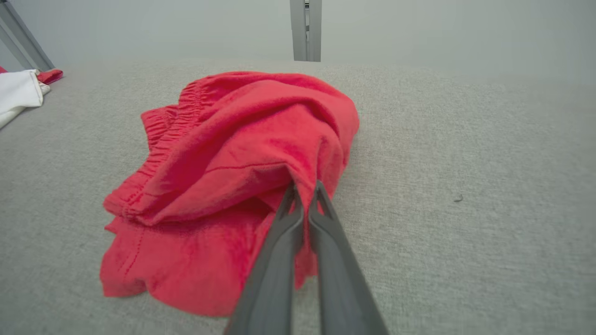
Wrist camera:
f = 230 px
Camera distance of point (491,17)? Roughly is fine. Answer: It's 481 millimetres away.
Depth reading at point (548,130)? Roughly is fine. Answer: The camera is 205 millimetres from point (548,130).
Say the depth of point (280,99). Roughly is fine. Answer: Roughly 112 millimetres.
Find which of point (340,17) and point (484,130) lies farther from the camera. Answer: Point (340,17) is further.
